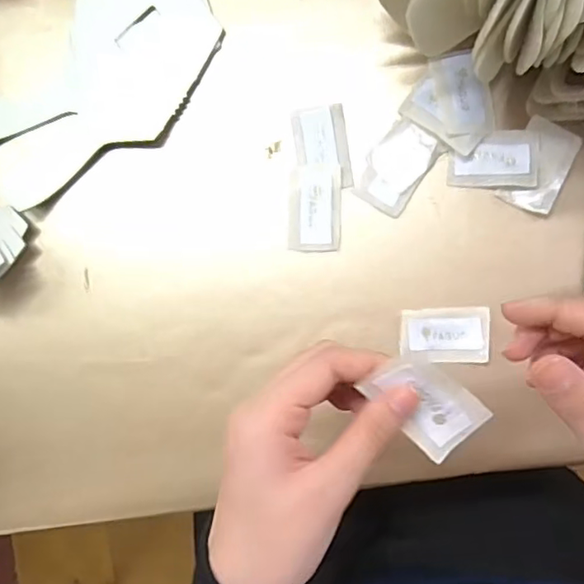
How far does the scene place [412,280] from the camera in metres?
0.365

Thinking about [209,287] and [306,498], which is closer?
[306,498]

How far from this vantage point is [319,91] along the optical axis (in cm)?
37.4

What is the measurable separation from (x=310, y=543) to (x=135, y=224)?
9.57 inches

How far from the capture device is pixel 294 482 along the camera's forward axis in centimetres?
23.3

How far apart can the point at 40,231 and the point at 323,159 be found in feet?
0.631

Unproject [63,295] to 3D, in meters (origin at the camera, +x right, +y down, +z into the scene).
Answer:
(-0.150, 0.003, 0.392)

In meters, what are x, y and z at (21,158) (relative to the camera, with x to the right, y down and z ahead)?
(-0.177, -0.087, 0.395)

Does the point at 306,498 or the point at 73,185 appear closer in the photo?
the point at 306,498

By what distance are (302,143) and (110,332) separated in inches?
6.96

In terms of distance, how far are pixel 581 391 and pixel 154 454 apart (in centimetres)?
27.2

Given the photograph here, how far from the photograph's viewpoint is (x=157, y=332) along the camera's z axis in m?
0.387

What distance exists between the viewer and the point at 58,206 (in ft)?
1.291

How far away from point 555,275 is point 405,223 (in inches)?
3.91

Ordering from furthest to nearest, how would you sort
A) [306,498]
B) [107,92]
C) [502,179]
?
1. [107,92]
2. [502,179]
3. [306,498]

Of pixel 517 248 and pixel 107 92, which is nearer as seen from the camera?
pixel 517 248

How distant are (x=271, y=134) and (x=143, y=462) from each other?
23.0cm

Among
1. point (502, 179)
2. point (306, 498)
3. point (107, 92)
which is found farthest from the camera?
point (107, 92)

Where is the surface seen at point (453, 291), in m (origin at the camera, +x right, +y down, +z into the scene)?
(0.103, 0.000, 0.362)

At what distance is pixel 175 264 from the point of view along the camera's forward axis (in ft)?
1.273

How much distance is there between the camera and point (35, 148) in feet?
1.291

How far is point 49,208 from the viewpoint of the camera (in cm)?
39.5

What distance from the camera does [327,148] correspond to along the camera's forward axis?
1.219 feet
